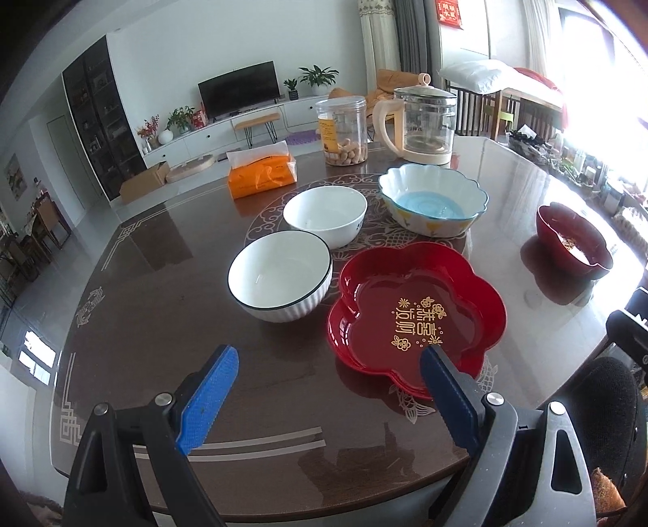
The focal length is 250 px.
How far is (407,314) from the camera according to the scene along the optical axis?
25.9 cm

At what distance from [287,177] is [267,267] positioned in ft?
0.935

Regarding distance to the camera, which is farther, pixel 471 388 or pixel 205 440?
pixel 205 440

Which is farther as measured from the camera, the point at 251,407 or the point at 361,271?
the point at 361,271

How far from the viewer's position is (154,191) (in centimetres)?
215.6

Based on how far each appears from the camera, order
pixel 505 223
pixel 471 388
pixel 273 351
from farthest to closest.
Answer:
pixel 505 223, pixel 273 351, pixel 471 388

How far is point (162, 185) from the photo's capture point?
2.190 meters

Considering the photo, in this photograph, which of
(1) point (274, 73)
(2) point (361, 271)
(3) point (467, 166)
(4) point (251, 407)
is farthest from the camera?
(1) point (274, 73)

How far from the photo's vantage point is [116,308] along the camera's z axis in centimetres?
33.2

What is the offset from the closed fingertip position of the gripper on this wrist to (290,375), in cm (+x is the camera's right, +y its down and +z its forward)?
(-3.8, 6.3, 10.6)

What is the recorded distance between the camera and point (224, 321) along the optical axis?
0.292 metres

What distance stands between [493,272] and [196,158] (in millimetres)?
3044

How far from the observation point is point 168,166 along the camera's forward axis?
88.39 inches

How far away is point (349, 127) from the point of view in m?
0.477

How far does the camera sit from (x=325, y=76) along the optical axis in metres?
2.125

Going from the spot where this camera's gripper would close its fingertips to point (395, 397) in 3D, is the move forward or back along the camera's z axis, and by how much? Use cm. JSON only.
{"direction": "forward", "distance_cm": 7.8}

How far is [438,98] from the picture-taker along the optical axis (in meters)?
0.392

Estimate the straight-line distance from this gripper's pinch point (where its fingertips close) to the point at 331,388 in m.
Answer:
0.116

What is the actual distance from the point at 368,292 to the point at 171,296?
0.294m

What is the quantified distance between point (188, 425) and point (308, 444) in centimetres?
16.6

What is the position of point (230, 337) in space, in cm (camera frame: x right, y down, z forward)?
(-11.6, 7.0, 27.5)

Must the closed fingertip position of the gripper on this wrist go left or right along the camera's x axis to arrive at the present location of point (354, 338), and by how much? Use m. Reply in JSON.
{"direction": "right", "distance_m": 0.027}

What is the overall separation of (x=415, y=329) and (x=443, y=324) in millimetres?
32

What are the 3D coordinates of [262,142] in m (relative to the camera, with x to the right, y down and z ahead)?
(-0.735, -1.529, 2.425)

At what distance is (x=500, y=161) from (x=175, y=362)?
33.79 inches

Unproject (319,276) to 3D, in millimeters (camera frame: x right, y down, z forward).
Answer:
(-9, -2, 269)

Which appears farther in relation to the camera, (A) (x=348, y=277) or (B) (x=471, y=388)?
(A) (x=348, y=277)
